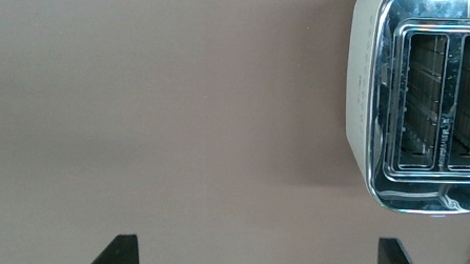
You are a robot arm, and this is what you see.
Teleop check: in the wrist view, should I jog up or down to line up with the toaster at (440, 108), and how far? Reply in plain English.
You need 21 millimetres up.

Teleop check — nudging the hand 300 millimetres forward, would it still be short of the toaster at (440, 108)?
Nope

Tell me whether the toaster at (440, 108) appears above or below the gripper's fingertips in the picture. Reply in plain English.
In the picture, the toaster at (440, 108) is above the gripper's fingertips.

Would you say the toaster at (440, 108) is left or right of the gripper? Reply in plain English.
Hmm, right.

